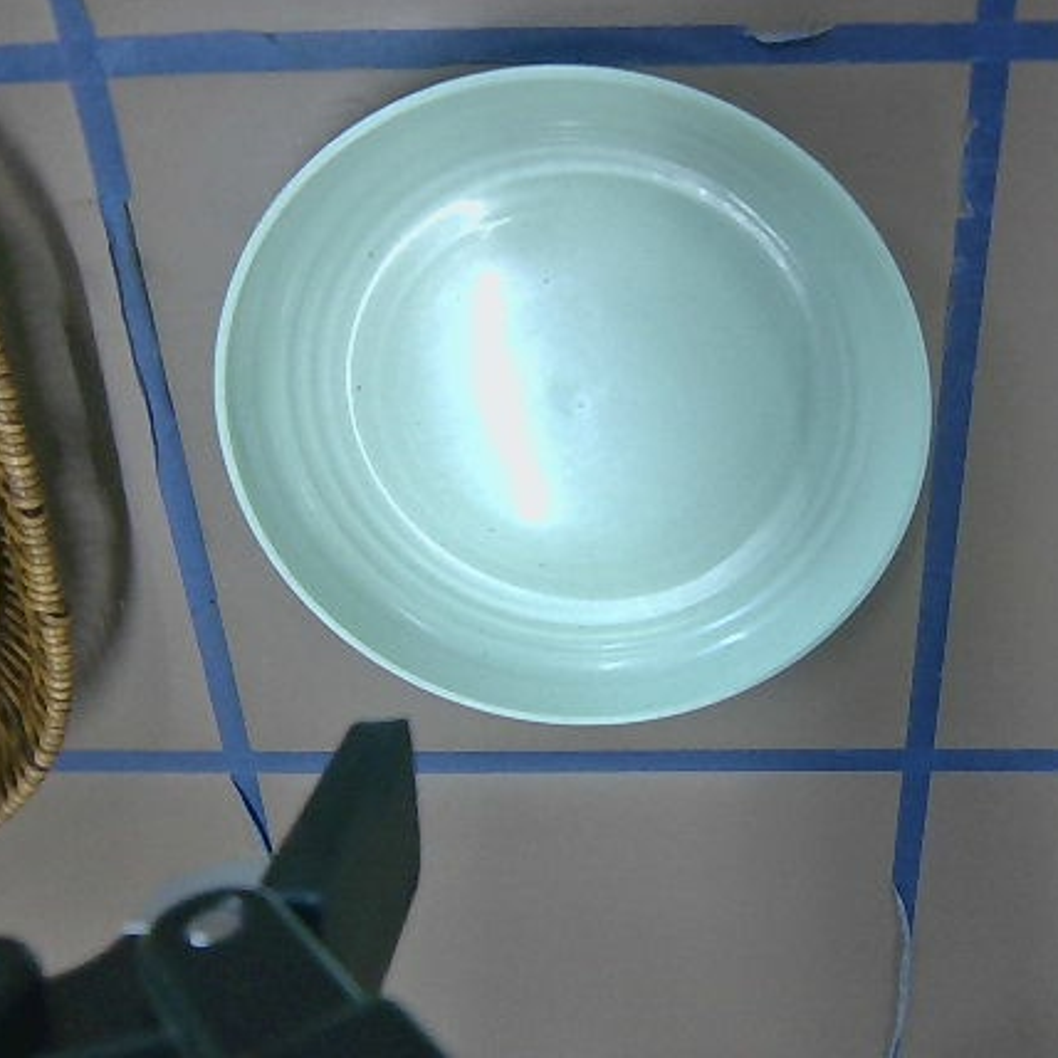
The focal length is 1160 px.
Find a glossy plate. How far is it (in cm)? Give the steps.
Pixel: (577, 401)
Edge pixels: (216, 394), (928, 394)
Size in the image = 928 - 216 = 712 px
True size ≈ 19.2 cm
Depth = focal length · true size / size in the image = 1160 · 19.2 / 712 = 31.3 cm
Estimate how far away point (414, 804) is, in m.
0.143
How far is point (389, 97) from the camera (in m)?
0.303
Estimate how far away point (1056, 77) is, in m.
0.300
